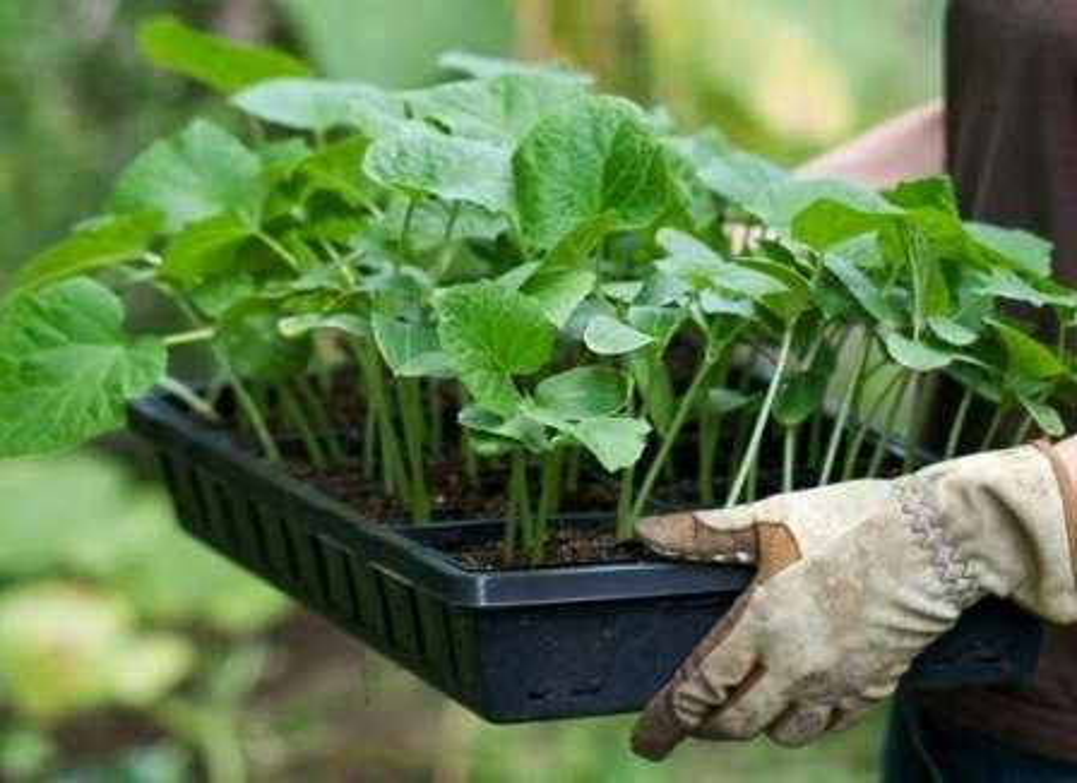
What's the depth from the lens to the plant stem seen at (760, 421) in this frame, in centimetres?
178.1 cm.
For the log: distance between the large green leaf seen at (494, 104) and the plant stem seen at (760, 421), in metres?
0.213 m.
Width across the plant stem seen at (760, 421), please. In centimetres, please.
0.5 cm.
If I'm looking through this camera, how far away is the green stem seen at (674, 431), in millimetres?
1786 mm.
